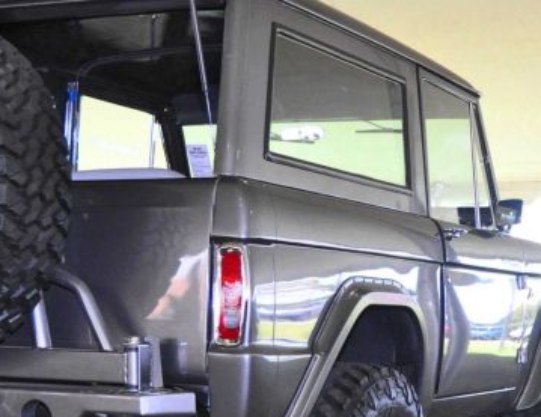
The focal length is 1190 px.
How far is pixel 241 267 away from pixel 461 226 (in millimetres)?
1747

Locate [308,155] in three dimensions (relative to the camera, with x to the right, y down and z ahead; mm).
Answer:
(116, -164, 3765)

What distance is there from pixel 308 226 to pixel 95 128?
3.68 feet

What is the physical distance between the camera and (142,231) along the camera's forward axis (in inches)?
131

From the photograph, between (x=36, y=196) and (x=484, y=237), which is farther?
(x=484, y=237)

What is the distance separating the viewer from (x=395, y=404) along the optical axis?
374 centimetres

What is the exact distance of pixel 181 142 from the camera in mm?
4464

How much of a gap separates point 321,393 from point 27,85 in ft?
4.19

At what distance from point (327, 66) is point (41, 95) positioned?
1.16 meters

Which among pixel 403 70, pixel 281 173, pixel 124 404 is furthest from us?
pixel 403 70

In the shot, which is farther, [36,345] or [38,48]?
[38,48]

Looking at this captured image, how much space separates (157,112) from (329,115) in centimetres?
84

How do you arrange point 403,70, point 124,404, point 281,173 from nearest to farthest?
point 124,404, point 281,173, point 403,70

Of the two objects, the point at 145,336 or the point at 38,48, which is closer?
the point at 145,336

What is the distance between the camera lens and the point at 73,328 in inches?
139

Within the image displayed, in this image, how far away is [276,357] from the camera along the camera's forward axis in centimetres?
325

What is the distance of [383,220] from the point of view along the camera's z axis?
4.00m

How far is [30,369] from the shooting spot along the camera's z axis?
321cm

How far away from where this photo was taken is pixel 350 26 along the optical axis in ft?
13.3

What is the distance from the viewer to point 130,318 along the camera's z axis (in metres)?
3.31

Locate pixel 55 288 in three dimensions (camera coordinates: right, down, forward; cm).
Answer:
(-65, 24, 352)

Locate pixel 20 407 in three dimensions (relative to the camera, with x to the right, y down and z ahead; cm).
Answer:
(-67, 53, 313)

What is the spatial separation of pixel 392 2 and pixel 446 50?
1.02 metres
